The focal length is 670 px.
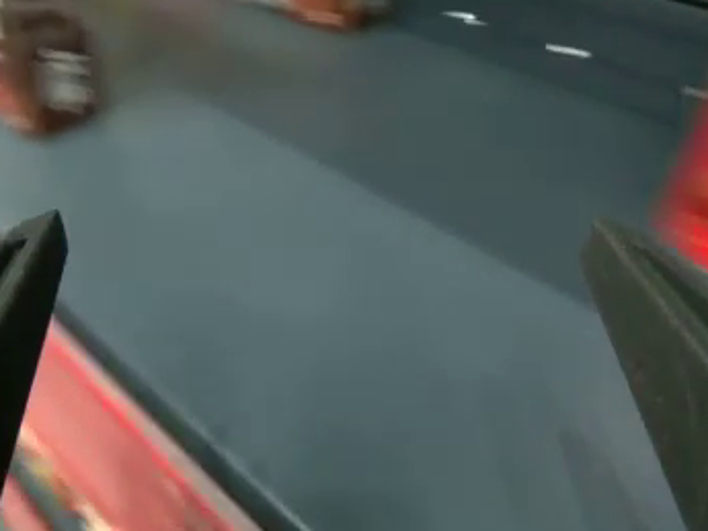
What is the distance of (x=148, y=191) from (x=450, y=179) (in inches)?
5.62

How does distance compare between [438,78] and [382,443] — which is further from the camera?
[438,78]

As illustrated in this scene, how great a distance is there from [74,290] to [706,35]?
34.2 cm

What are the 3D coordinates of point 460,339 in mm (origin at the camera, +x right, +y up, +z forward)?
(38, -27, 251)

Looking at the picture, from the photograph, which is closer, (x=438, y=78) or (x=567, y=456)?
(x=567, y=456)

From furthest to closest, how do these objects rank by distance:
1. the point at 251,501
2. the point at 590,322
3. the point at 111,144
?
the point at 111,144
the point at 590,322
the point at 251,501

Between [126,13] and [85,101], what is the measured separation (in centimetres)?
15.7

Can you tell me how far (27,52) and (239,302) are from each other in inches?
6.36

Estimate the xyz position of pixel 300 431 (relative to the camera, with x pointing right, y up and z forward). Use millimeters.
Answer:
(-18, -54, 217)

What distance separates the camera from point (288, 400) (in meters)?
0.225

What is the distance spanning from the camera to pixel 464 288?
271 mm

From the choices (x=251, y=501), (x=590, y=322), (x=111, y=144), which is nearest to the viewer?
(x=251, y=501)

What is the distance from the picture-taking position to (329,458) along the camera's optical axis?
21.0 cm

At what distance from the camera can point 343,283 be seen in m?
0.268

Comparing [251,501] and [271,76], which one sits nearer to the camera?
[251,501]

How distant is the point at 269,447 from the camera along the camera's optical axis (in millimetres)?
211

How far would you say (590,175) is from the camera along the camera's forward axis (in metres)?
0.329

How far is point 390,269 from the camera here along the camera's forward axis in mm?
276

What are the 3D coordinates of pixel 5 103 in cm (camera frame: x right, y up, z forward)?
(-17.8, 8.3, 32.2)

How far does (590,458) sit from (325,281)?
0.113m

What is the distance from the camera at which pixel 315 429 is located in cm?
21.8

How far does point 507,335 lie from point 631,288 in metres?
0.145

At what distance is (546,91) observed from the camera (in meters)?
0.390
